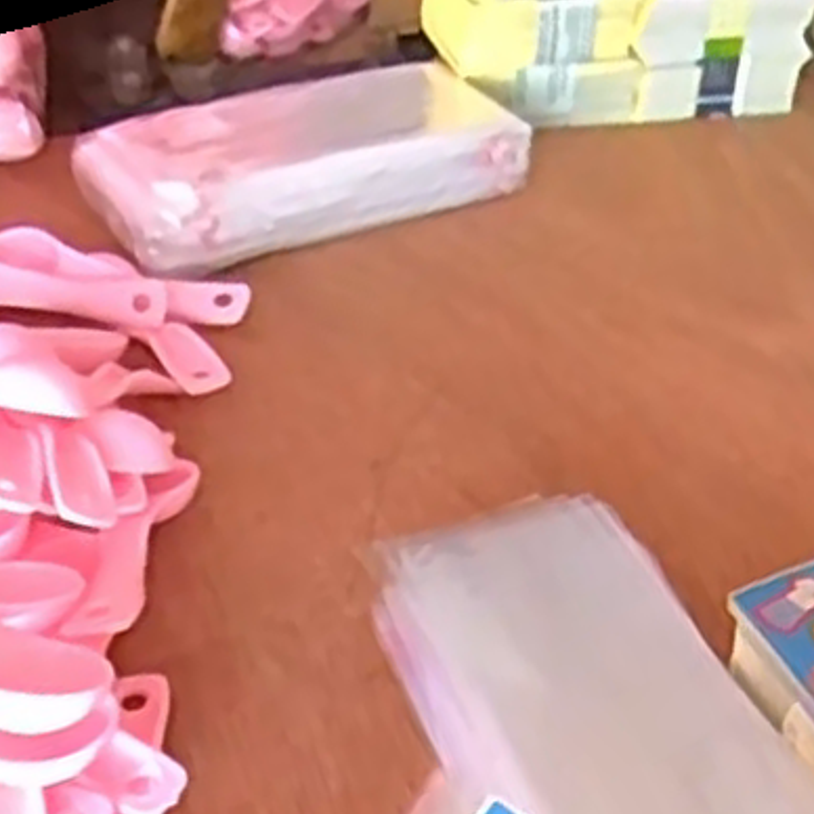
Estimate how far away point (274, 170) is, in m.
0.613
